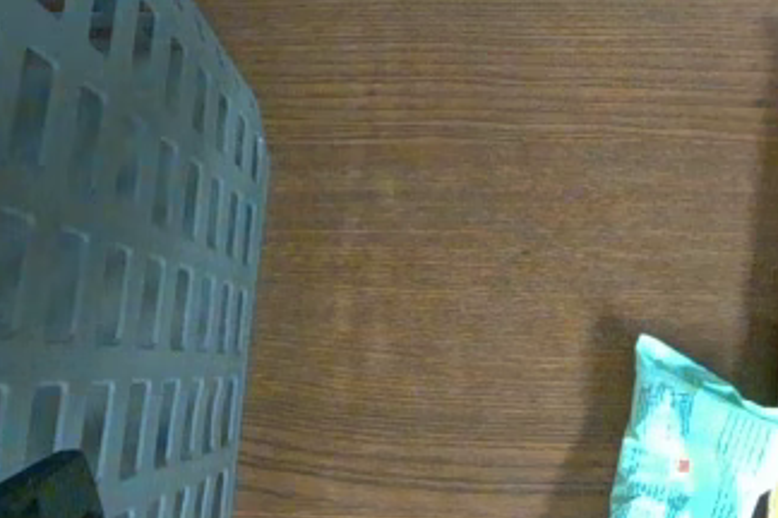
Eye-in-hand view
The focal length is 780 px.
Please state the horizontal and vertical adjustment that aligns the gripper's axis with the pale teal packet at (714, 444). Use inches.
3.5 in right and 5.7 in down
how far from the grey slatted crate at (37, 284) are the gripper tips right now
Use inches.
about 5.3 in
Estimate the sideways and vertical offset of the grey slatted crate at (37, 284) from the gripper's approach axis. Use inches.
4.1 in left and 0.8 in down
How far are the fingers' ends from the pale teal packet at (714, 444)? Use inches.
about 9.4 in
